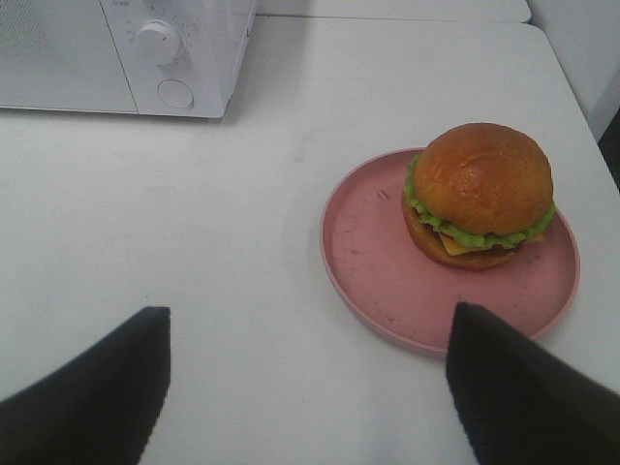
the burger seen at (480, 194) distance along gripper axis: 23.5 cm
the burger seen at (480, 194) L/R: Right
